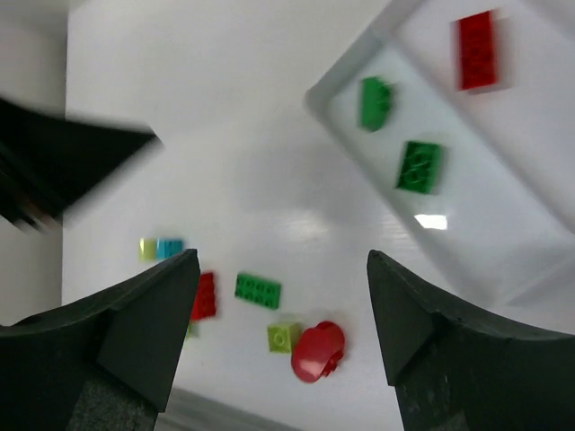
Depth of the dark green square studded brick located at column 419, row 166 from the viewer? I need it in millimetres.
~322 mm
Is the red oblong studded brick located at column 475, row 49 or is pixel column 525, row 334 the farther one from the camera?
the red oblong studded brick located at column 475, row 49
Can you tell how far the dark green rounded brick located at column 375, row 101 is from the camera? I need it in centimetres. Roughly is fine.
~34 cm
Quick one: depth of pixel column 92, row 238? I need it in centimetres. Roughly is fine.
~66 cm
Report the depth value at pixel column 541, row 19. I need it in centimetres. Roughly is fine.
~29 cm
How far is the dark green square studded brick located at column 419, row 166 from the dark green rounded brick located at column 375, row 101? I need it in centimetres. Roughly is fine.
~8 cm
